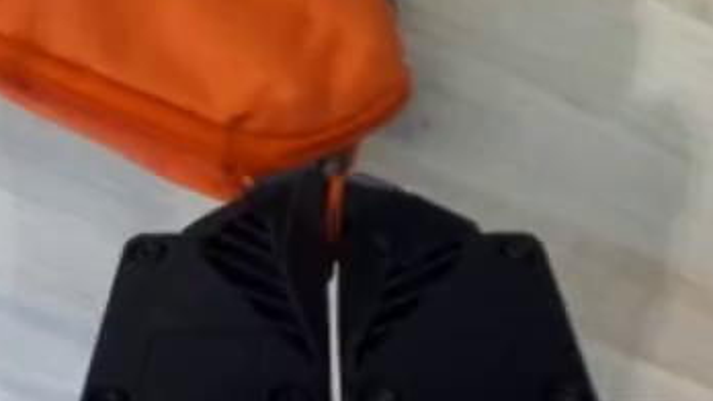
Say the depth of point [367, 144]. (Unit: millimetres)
289 millimetres
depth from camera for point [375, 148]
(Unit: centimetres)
28.9 centimetres
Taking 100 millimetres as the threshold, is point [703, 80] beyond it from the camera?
Yes
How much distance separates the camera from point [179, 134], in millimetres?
216 millimetres
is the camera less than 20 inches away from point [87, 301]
Yes
